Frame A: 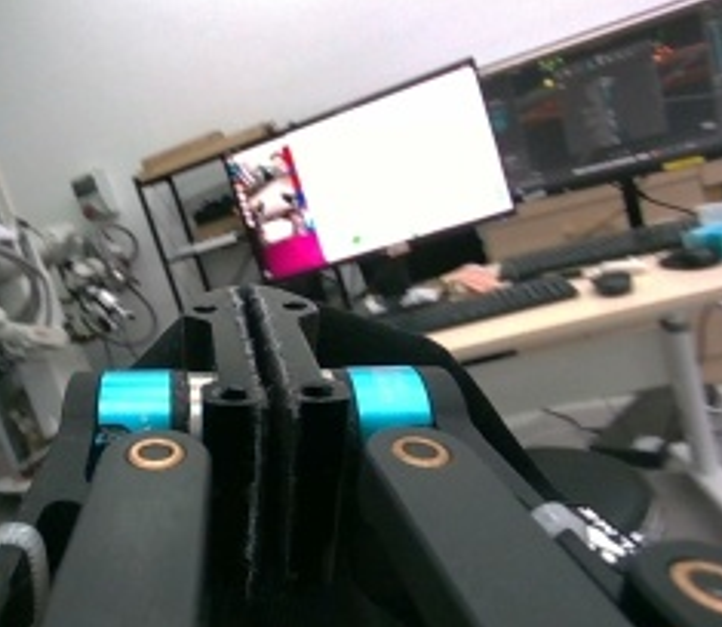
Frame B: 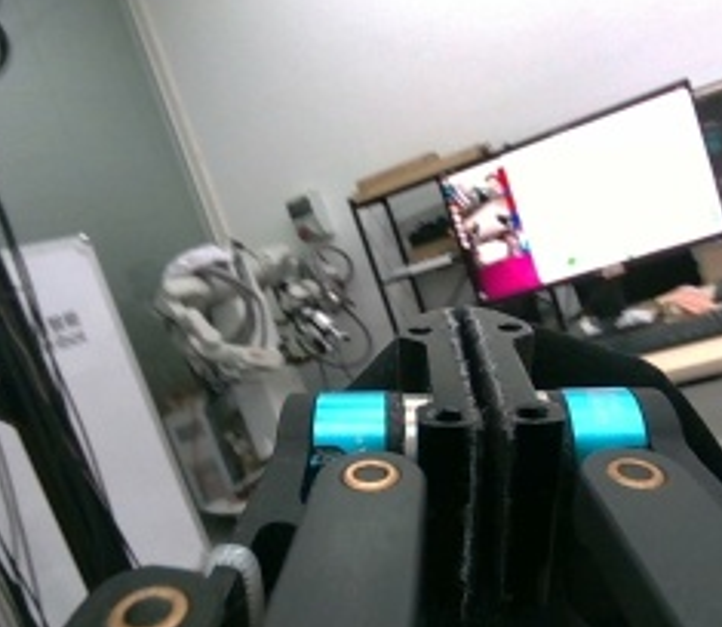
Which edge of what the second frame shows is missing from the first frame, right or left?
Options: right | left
left
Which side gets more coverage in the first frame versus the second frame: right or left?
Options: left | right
right
